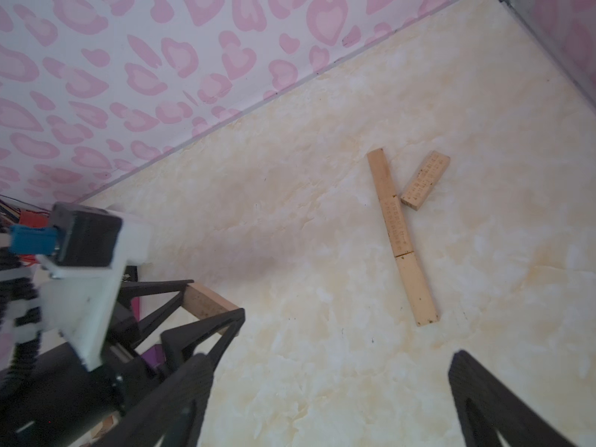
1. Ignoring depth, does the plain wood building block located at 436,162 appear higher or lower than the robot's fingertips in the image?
Higher.
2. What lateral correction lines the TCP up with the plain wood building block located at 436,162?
Right: 0.143 m.
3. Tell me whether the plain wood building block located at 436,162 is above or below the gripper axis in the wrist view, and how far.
Up: 0.009 m.
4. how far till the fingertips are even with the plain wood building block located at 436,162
Approx. 0.266 m.
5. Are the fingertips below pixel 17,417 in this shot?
No.
